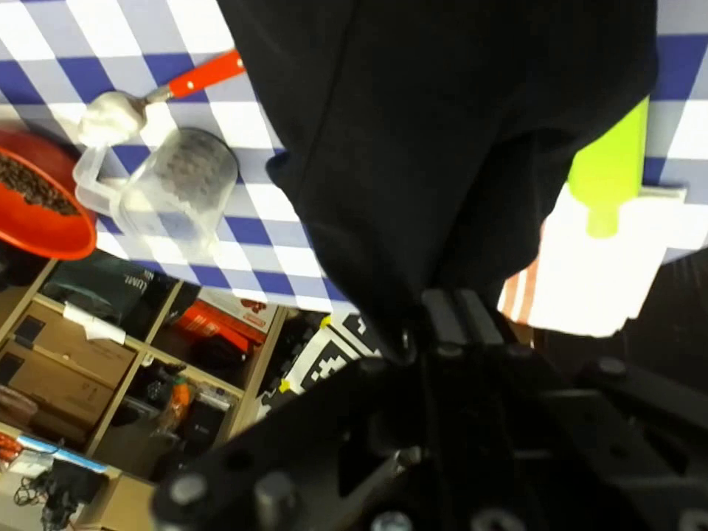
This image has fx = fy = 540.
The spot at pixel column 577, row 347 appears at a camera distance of 118.5 cm.
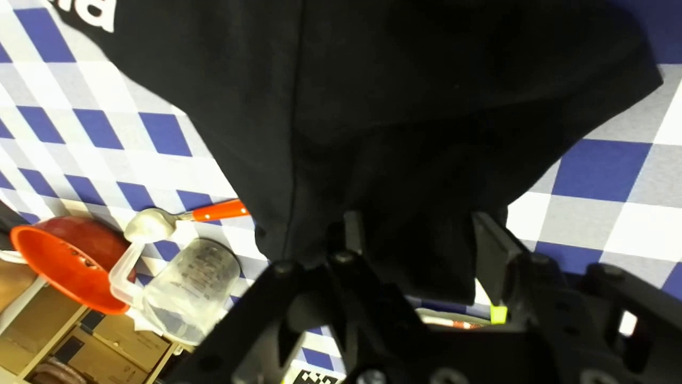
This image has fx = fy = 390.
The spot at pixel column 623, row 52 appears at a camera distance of 17.8 cm.
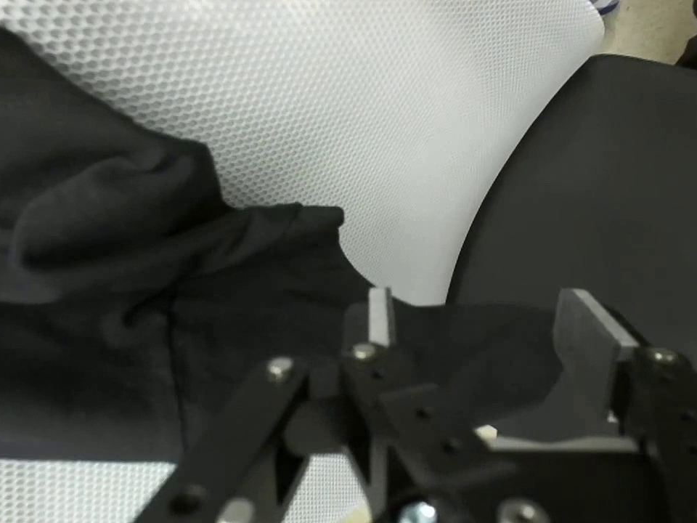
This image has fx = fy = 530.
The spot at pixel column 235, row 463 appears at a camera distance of 9.0 cm.
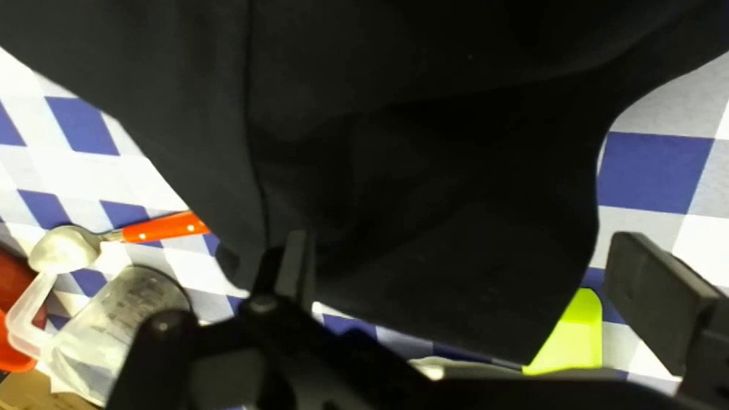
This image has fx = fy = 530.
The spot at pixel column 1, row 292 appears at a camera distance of 44.4 cm.
